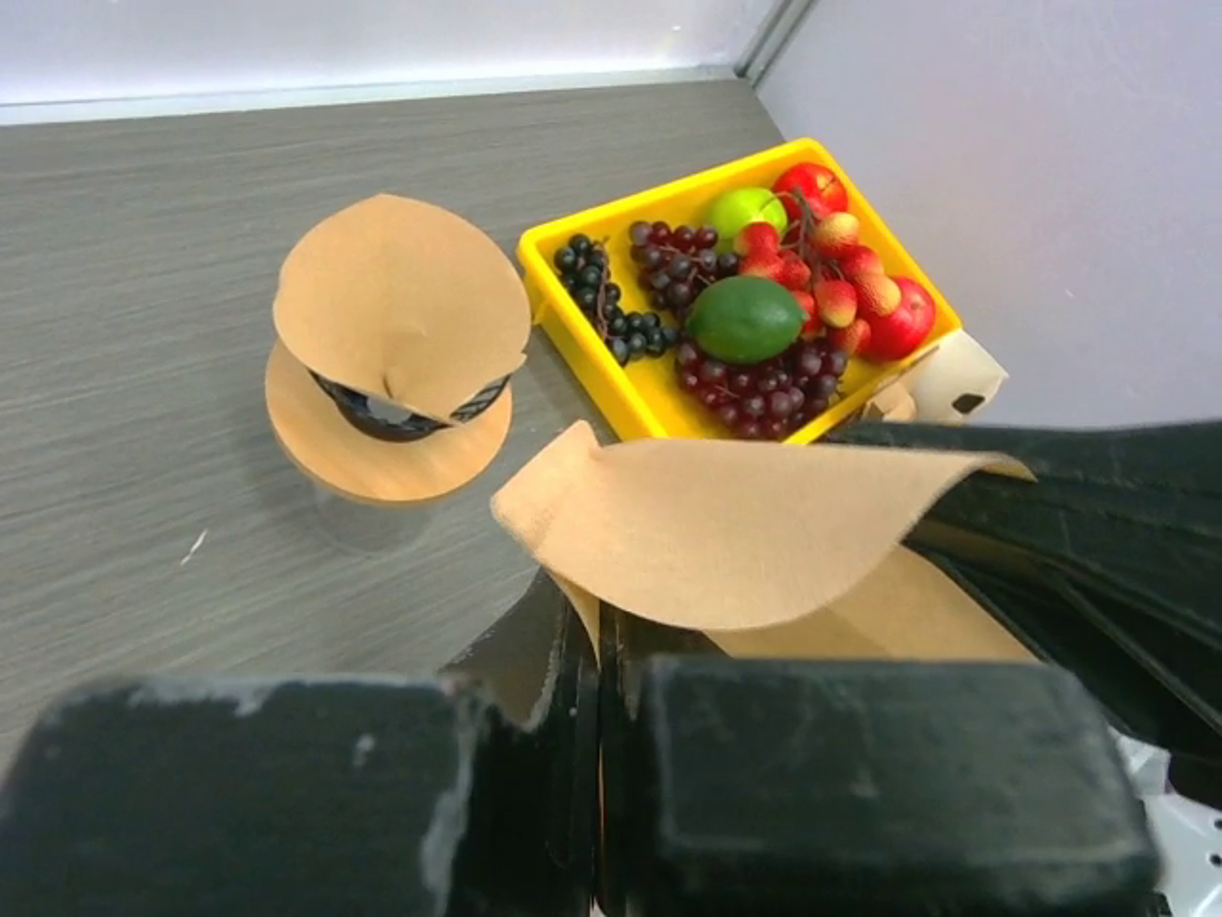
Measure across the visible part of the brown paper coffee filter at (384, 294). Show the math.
Physical span ~ 10.0 cm
Opposite edges: (286, 260), (524, 343)
Span in pixels = sqrt((524 - 286)**2 + (343 - 260)**2) = 252 px
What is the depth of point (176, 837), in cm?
3.0
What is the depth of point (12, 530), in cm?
41.2
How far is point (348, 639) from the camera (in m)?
0.455
